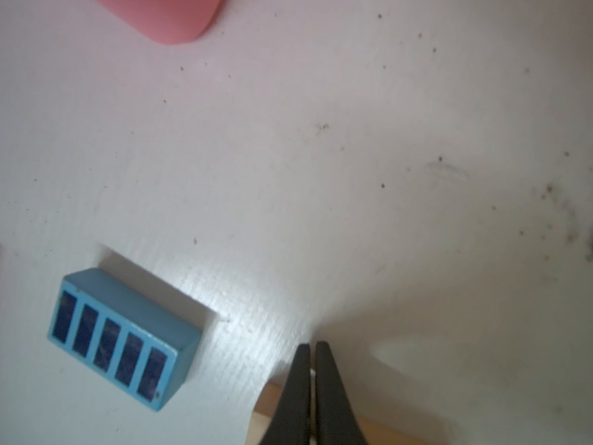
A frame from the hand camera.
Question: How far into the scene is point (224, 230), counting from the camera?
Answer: 10.6 cm

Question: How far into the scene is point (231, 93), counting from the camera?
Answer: 10.0 cm

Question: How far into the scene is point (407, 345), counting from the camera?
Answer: 9.9 cm

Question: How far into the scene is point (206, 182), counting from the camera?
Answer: 10.5 cm

